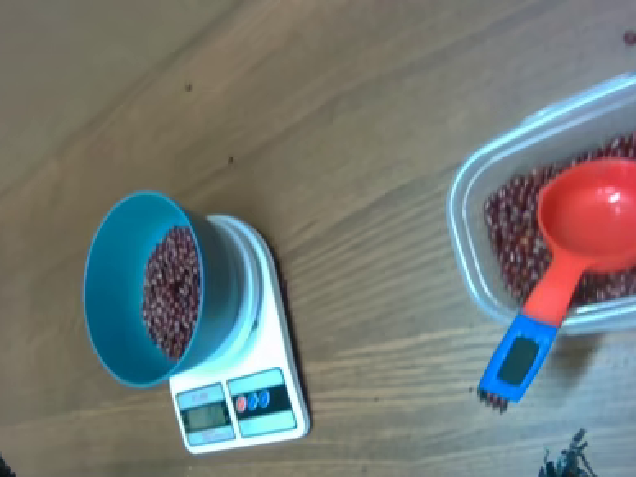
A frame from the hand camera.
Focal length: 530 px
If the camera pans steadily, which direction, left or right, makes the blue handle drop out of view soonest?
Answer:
Left.
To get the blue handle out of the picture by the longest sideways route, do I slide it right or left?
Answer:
Left.
